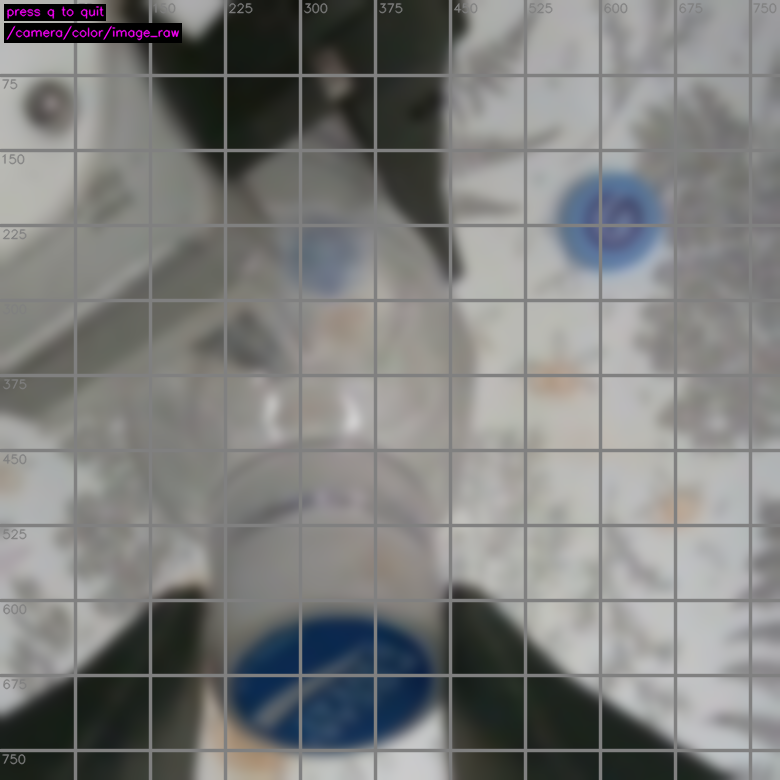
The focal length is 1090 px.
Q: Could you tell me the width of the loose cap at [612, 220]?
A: 1.2 inches
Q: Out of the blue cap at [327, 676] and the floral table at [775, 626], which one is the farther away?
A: The floral table
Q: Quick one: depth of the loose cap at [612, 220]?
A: 13.7 inches
